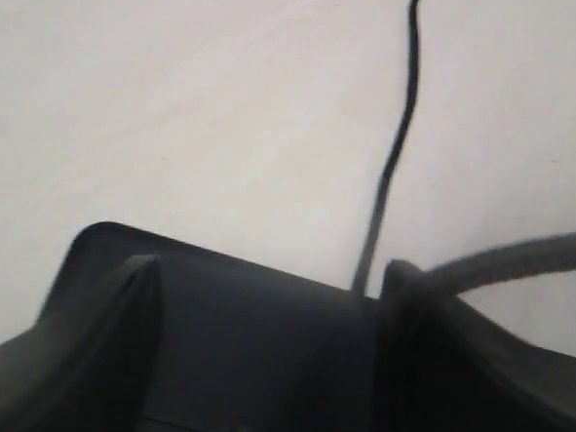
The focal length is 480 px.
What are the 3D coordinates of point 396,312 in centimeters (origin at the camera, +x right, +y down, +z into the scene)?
(2.4, 2.1, 10.9)

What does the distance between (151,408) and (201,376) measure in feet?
0.059

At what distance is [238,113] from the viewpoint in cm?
30.6

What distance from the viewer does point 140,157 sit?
27.5 centimetres

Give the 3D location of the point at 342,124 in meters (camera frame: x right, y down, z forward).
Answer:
(0.037, -0.061, 0.319)

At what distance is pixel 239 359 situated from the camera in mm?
174

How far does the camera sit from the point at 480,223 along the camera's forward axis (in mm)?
298

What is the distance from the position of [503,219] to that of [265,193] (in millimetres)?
149

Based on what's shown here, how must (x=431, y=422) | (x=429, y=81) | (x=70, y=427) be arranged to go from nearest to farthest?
(x=70, y=427), (x=431, y=422), (x=429, y=81)

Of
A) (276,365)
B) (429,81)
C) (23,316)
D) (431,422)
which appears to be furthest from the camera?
(429,81)

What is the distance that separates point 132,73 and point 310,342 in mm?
215

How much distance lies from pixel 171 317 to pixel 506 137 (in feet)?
0.891

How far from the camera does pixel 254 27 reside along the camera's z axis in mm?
350

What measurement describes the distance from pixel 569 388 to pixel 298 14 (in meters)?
0.352

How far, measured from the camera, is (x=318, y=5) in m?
0.378

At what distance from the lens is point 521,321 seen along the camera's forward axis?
269 mm

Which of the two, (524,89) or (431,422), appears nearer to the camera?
(431,422)

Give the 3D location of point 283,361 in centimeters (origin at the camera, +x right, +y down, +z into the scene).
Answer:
(-0.2, 5.2, 17.7)

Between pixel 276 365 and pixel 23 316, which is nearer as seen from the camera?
pixel 276 365

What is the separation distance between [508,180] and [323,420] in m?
0.220

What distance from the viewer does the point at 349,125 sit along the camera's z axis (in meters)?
0.319

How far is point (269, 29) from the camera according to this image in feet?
1.156

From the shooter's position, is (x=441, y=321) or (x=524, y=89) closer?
(x=441, y=321)
